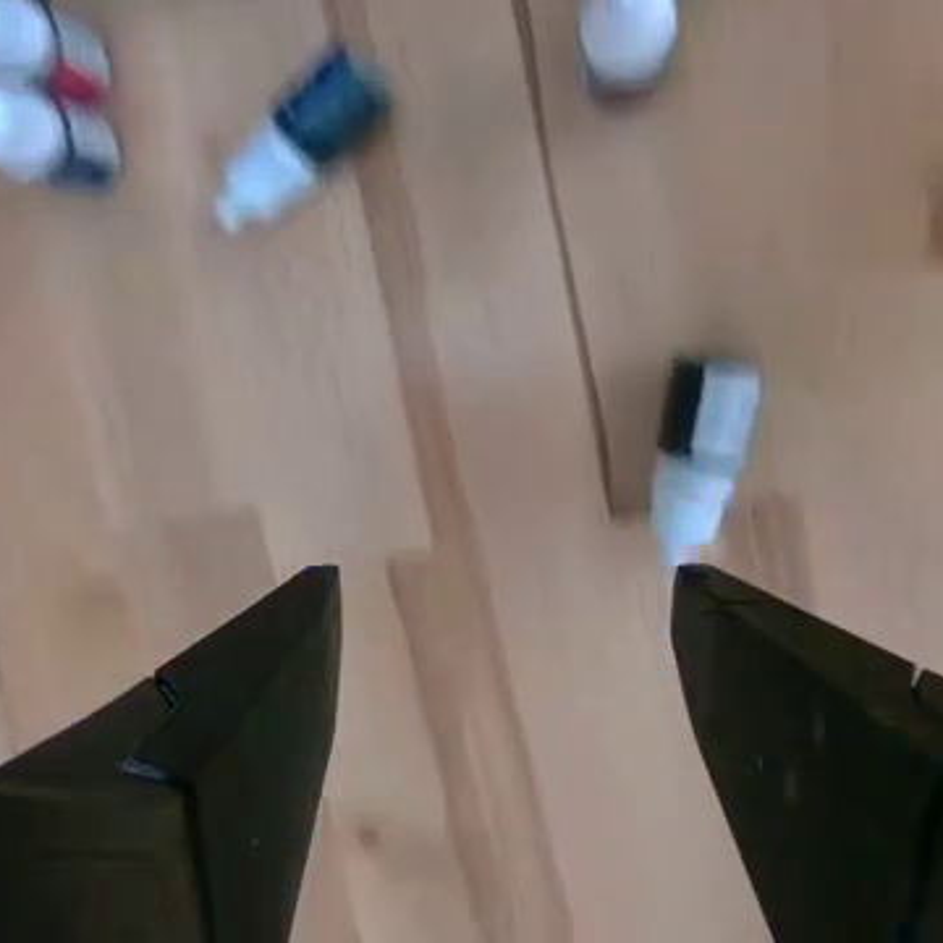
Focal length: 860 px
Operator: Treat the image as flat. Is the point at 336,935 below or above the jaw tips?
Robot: below
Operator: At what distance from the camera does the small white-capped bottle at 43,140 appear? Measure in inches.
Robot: 7.3 in
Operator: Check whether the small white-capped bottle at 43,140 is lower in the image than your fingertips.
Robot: no
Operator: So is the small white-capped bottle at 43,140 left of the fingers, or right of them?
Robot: left
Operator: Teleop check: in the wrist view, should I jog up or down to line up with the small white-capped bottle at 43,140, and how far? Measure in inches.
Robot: up 2.3 in
